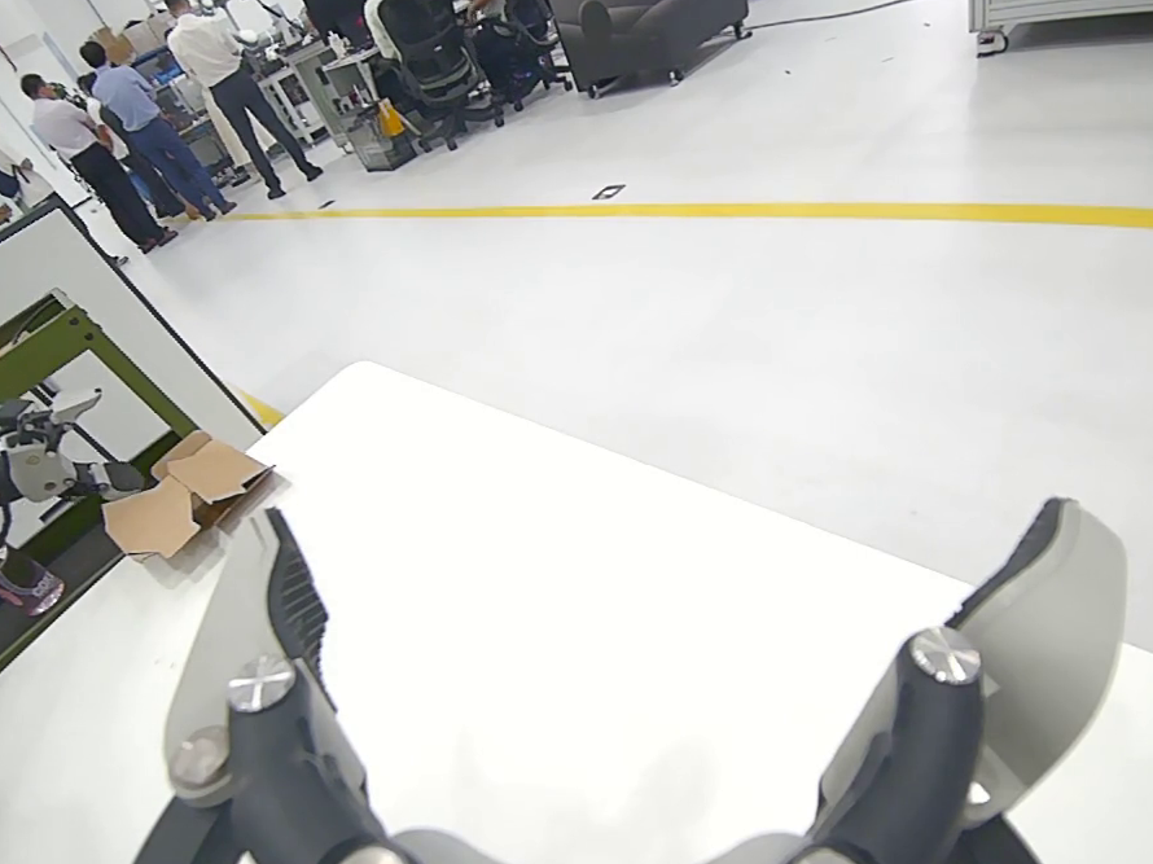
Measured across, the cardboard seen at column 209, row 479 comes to 13.8 cm.
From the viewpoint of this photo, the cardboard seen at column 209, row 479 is 59.1 cm away.
